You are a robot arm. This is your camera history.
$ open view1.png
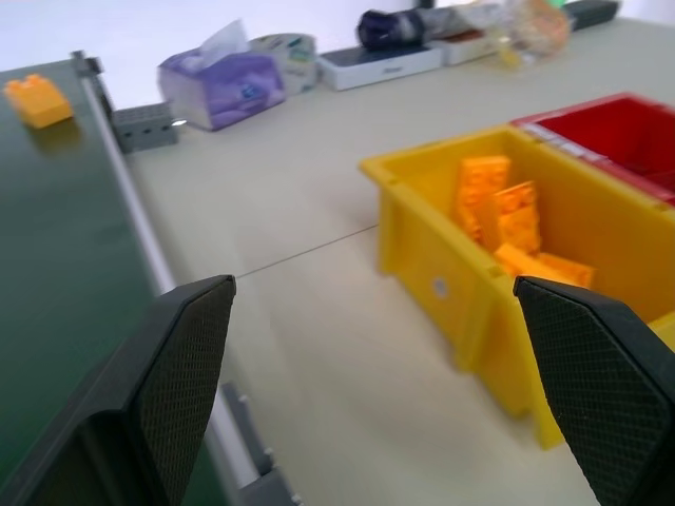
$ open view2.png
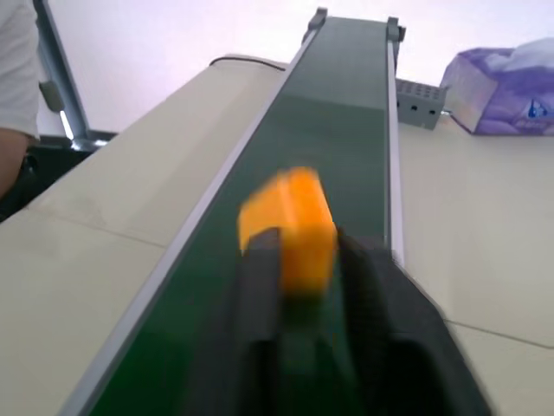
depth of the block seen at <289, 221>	0.103 m
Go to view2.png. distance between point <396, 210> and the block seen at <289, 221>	0.081 m
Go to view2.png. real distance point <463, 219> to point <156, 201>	0.247 m
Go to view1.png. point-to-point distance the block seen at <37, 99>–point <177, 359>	0.397 m
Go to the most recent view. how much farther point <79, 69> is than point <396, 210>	0.811 m
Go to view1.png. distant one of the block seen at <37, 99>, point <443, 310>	The block seen at <37, 99>
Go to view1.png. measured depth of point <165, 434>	0.064 m
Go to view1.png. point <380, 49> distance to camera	0.624 m
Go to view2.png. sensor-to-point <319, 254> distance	0.103 m
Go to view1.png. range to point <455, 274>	0.218 m
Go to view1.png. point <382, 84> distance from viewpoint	0.592 m
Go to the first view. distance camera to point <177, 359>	0.069 m
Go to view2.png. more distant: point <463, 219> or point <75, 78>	Point <75, 78>
